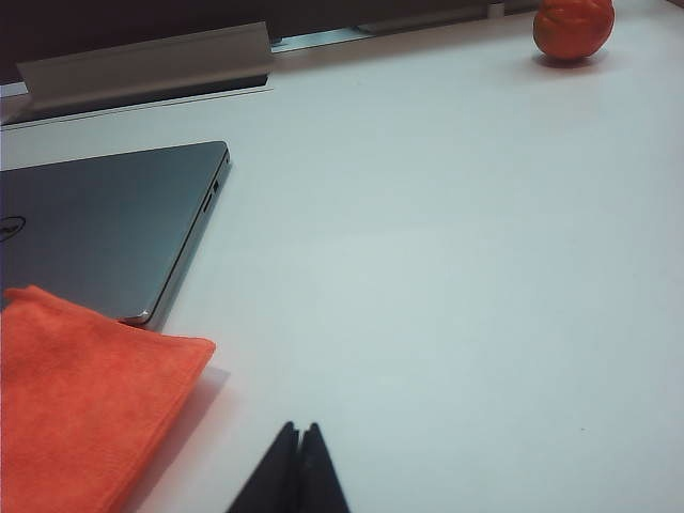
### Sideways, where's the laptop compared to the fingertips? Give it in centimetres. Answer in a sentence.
Relative to the jaws, the side-to-side position of the laptop is 17.9 cm to the left.

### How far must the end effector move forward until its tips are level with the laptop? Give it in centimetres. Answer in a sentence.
In the gripper's forward direction, the gap from the tips to the laptop measures 25.1 cm.

